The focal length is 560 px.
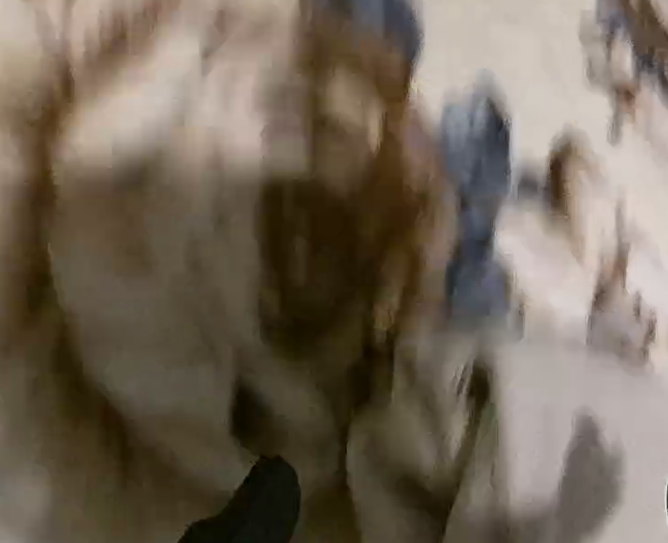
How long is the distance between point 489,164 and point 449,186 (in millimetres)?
23

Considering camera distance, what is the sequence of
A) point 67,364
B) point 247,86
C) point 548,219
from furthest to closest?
point 548,219
point 247,86
point 67,364

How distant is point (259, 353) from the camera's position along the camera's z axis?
16.1 cm

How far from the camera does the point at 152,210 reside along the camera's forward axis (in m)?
0.154

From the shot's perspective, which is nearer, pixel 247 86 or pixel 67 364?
pixel 67 364

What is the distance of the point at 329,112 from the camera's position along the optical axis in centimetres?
18.3

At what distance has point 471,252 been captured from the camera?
0.197 metres

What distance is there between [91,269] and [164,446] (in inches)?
2.02

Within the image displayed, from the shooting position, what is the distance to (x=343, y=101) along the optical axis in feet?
0.611

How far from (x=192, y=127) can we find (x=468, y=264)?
0.107 meters

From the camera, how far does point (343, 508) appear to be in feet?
0.529

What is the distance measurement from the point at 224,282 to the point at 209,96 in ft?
0.190

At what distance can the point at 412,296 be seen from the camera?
0.606 ft

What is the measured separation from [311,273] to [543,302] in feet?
0.312

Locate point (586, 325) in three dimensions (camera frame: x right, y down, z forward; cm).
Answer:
(10.4, 2.2, 21.3)

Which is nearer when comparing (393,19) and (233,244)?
(233,244)

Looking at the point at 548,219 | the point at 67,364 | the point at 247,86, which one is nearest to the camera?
the point at 67,364

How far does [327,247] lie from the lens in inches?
6.92

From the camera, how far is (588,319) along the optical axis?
214 mm

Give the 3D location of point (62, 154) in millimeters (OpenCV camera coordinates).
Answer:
(-81, -34, 146)

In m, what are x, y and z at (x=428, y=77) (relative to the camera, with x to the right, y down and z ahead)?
(0.033, -0.074, 0.202)

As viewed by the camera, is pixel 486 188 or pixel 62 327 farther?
pixel 486 188

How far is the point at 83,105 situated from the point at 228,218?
5.8 centimetres
